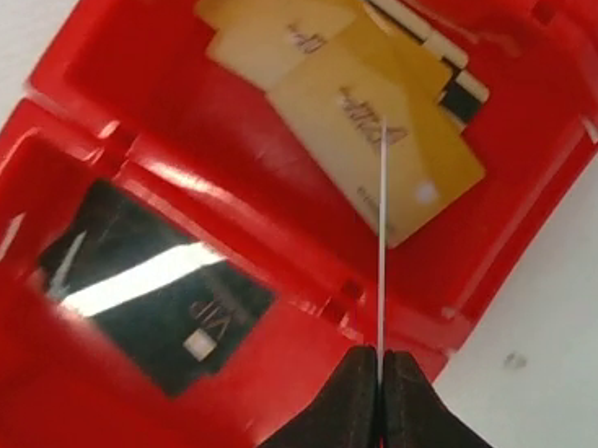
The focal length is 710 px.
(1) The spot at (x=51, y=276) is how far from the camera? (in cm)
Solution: 32.0
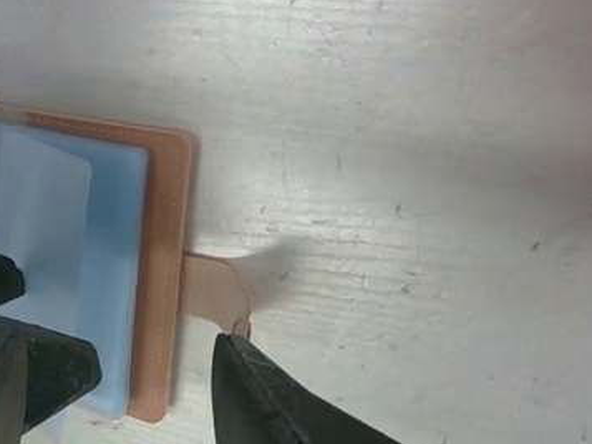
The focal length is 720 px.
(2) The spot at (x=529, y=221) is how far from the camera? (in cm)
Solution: 21.6
